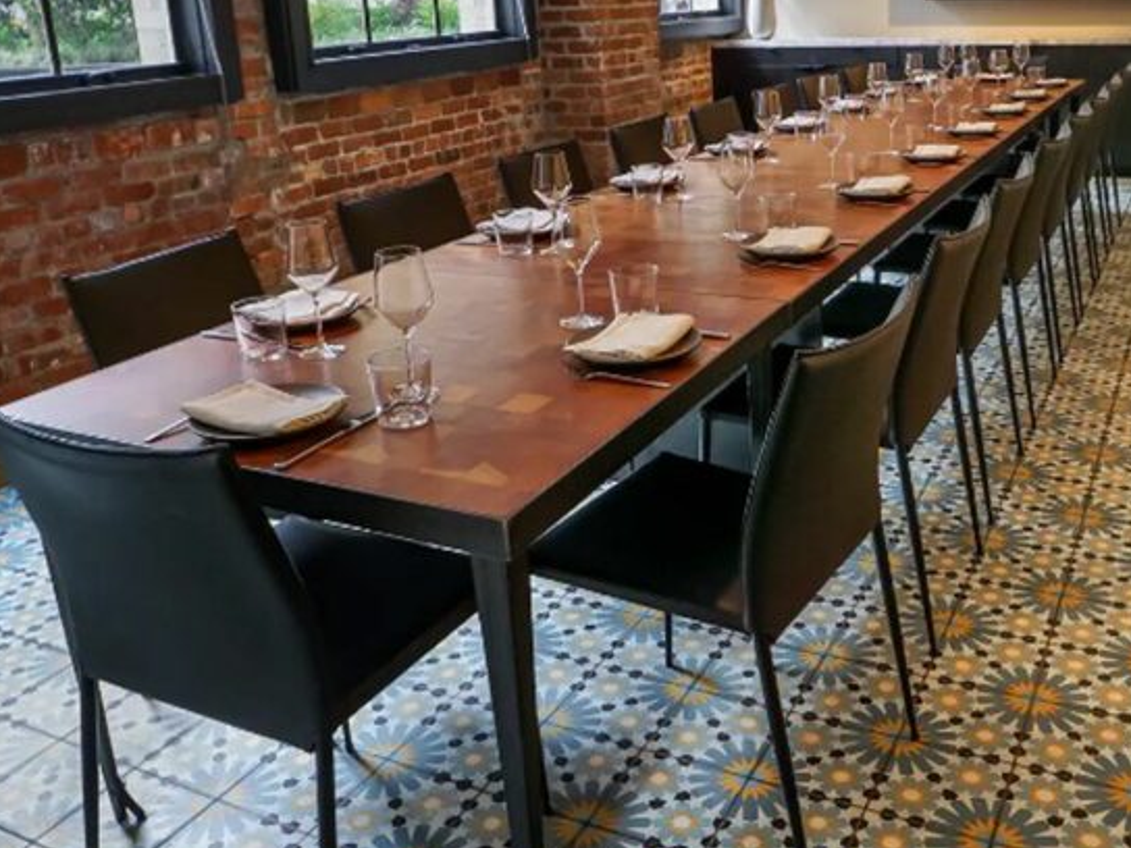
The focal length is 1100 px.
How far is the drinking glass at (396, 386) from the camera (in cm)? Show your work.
Edge pixels: (399, 342), (399, 430)
Physical size: about 13.6 cm
Size in pixels = 430 - 342 = 88 px
Depth = focal length * physical size / size in pixels = 1100 * 13.6 / 88 = 170.0 cm
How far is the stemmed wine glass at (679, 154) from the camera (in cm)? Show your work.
Edge pixels: (670, 113), (686, 199)
Physical size: about 28.4 cm
Size in pixels = sqrt((686 - 670)^2 + (199 - 113)^2) = 87 px
Depth = focal length * physical size / size in pixels = 1100 * 28.4 / 87 = 359.1 cm
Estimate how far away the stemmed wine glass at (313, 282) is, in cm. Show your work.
Edge pixels: (308, 218), (320, 358)
Physical size: about 24.7 cm
Size in pixels = sqrt((320 - 308)^2 + (358 - 218)^2) = 141 px
Depth = focal length * physical size / size in pixels = 1100 * 24.7 / 141 = 192.7 cm
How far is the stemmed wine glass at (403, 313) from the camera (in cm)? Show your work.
Edge pixels: (411, 246), (411, 367)
Physical size: about 20.1 cm
Size in pixels = 367 - 246 = 121 px
Depth = focal length * physical size / size in pixels = 1100 * 20.1 / 121 = 182.7 cm
